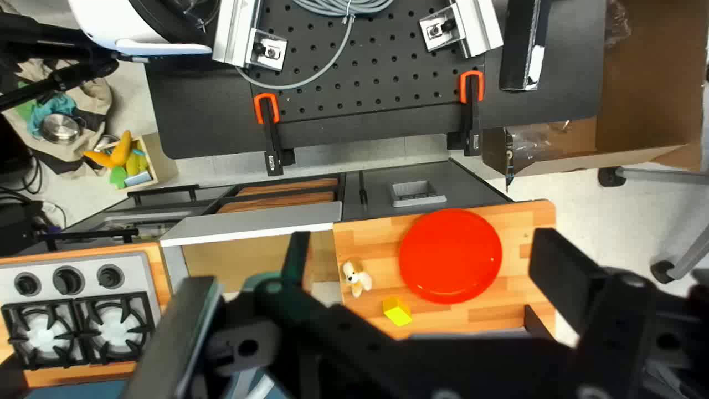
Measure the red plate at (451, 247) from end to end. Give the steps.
Real size ~ 18.0 cm
Endpoints: (399, 256), (501, 256)
Apparent size = 501 - 399 = 102 px
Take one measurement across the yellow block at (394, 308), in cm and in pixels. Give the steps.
Real size ~ 5.9 cm
Endpoints: (384, 300), (409, 322)
Apparent size = sqrt((409 - 384)**2 + (322 - 300)**2) = 33 px
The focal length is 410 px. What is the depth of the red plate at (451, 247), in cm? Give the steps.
Distance from the camera = focal length * real size / apparent size = 410 * 18.0 / 102 = 72.4 cm
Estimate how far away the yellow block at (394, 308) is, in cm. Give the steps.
Distance from the camera = focal length * real size / apparent size = 410 * 5.9 / 33 = 73.3 cm
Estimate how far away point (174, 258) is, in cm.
80.1
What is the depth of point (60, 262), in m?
0.749
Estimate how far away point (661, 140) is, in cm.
100.1
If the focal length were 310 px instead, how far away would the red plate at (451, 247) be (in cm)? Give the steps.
Distance from the camera = focal length * real size / apparent size = 310 * 18.0 / 102 = 54.7 cm
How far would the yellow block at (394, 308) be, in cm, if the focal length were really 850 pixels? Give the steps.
Distance from the camera = focal length * real size / apparent size = 850 * 5.9 / 33 = 152.0 cm
